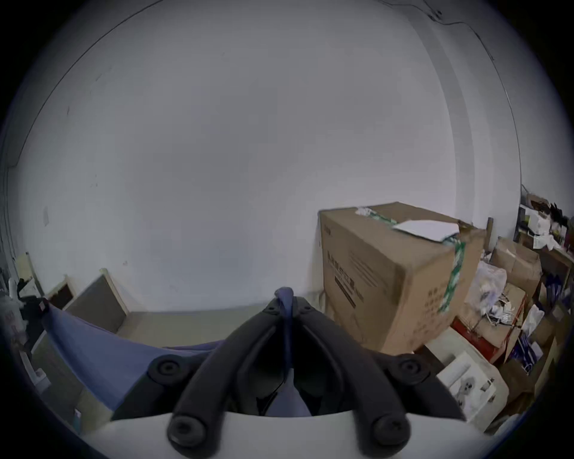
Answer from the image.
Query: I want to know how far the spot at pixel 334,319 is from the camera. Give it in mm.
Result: I'd say 796 millimetres.
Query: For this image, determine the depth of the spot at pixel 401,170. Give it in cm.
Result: The depth is 85.2 centimetres.
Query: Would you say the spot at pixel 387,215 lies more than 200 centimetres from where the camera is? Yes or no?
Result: no
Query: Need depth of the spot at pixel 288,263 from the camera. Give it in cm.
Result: It's roughly 92.8 centimetres from the lens.
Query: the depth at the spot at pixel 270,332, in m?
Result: The spot at pixel 270,332 sits about 0.072 metres away.
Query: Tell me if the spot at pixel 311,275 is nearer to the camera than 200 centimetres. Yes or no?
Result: yes
